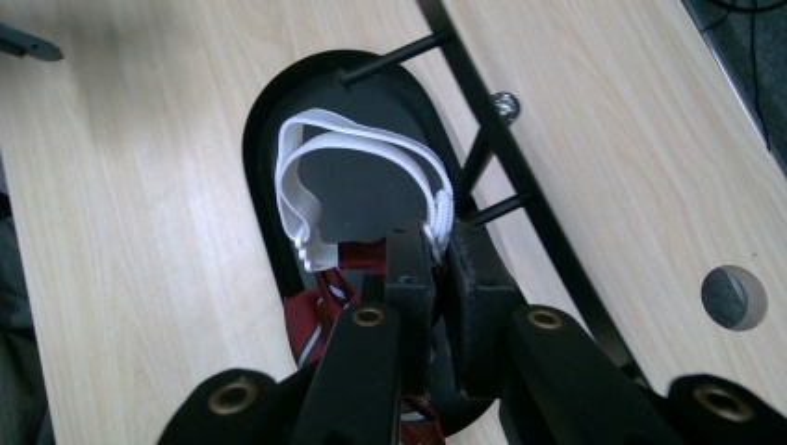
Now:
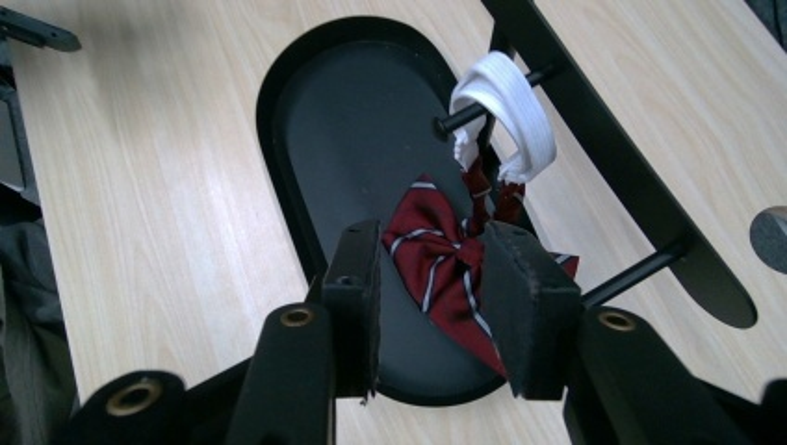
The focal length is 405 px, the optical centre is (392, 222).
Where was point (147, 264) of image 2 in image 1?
[125, 284]
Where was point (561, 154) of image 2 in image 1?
hidden
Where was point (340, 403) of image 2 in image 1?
hidden
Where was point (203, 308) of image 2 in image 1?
[181, 332]
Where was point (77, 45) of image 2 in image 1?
[59, 56]
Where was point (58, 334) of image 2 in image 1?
[31, 341]
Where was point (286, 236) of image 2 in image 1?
[267, 265]
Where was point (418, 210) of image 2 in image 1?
hidden
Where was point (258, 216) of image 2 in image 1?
[240, 242]
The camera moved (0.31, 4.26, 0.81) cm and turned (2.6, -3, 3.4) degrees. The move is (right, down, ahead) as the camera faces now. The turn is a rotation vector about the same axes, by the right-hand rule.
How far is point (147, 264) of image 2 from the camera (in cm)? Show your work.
Match in image 1: (125, 284)
Lens distortion: small
Without the rotation = (125, 284) rotated by (-2.6, 3, -3.4) degrees = (157, 315)
Disparity in y = 315 − 264 = 51 px
Pixels from centre = 315 − 222 = 93 px
Depth = (focal length × move down − pixels from centre × move ahead) ÷ disparity = (405 × 4.26 − 93 × 0.81) ÷ 51 = (1725.3 − 75.33) ÷ 51 = 1649.97 ÷ 51 = 32.4 cm
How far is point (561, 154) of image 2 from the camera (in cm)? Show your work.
Match in image 1: hidden, so can't triangulate
Depth by eye ≈ 30.9 cm
